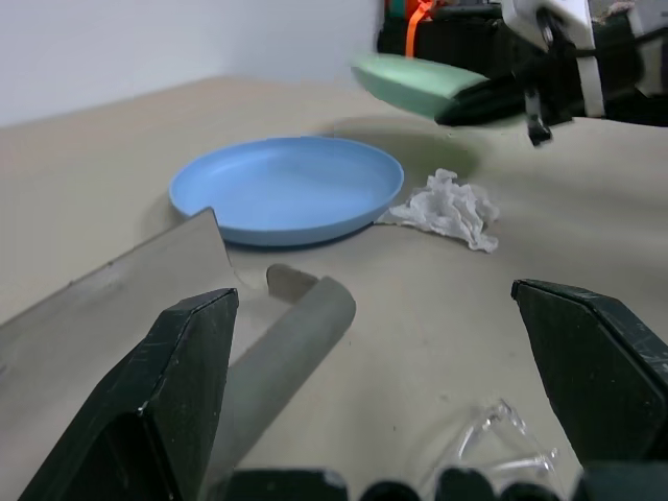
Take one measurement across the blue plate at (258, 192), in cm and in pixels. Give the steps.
True size ≈ 17.9 cm
Endpoints: (170, 198), (400, 185)
Apparent size = √((400 − 170)² + (198 − 185)²) = 230 px
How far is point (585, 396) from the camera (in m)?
0.07
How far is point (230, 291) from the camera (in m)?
0.10
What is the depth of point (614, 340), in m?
0.07
